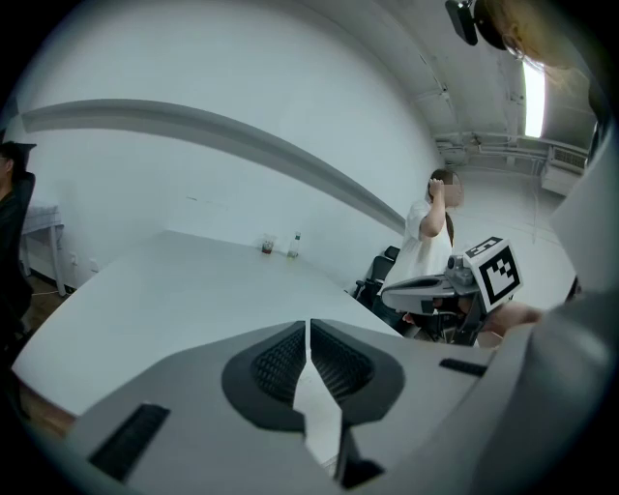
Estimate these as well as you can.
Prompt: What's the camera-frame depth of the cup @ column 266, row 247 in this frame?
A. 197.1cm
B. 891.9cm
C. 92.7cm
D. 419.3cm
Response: C

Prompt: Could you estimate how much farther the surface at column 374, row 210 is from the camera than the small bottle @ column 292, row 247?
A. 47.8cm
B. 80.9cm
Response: A

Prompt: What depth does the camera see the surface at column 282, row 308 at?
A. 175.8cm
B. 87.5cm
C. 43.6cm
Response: C

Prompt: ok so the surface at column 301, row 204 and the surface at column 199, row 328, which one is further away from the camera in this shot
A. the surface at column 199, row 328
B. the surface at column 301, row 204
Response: B

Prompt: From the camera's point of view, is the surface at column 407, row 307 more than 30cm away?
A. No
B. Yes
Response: A

